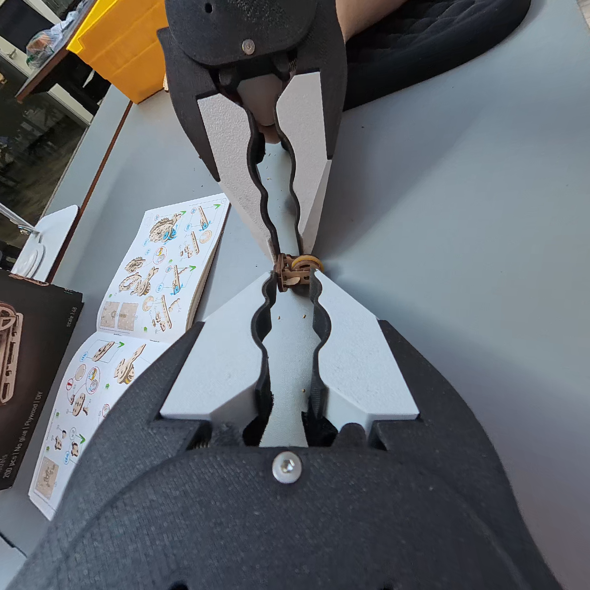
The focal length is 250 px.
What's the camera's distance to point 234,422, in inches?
2.7

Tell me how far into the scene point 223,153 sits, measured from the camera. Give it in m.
0.141

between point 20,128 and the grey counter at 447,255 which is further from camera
point 20,128

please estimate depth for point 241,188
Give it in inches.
5.8

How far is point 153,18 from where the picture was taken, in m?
0.341

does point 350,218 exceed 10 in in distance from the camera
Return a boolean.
False

